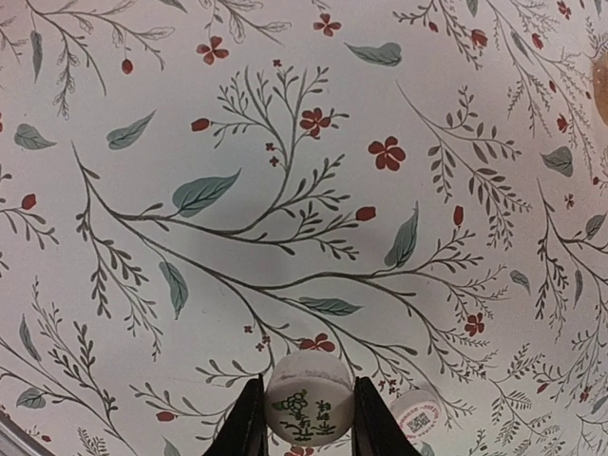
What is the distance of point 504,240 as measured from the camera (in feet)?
0.51

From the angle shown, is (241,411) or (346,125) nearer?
(241,411)

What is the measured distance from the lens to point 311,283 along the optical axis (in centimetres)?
14.3

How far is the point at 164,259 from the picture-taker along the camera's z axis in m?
0.13

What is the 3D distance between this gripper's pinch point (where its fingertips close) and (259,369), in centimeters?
5.8

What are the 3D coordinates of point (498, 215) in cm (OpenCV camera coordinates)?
(10.3, -0.6, 15.2)

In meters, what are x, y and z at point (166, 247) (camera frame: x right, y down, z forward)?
(-0.061, 0.009, 0.134)

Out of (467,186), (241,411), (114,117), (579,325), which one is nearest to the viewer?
(241,411)

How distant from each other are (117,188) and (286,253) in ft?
0.27

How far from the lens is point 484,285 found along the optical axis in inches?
6.10

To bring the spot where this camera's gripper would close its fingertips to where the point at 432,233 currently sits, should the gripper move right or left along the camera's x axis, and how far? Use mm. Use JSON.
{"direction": "right", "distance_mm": 60}

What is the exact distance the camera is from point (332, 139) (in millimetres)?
139

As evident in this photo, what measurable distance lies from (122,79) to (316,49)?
0.303 feet

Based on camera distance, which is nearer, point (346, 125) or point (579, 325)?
point (346, 125)

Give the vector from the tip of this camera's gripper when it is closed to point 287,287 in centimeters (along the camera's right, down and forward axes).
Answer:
(-0.9, -2.5, 4.9)

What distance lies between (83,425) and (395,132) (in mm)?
238

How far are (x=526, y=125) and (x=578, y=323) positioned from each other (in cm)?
14.9

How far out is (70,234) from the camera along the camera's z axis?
127mm

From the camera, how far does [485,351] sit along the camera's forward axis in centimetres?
16.0

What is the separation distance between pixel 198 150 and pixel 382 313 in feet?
0.37

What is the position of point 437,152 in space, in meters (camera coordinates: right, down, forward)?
(0.064, -0.036, 0.145)

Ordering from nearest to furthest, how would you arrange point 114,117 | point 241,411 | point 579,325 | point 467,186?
point 241,411, point 114,117, point 467,186, point 579,325

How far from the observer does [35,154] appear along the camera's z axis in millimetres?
121

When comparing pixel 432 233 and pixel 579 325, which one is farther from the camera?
pixel 579 325

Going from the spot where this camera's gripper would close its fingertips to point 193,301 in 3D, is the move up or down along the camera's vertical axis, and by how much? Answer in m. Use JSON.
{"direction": "up", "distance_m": 0.018}

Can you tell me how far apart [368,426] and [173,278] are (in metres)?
0.10

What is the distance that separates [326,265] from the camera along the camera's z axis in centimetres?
14.3
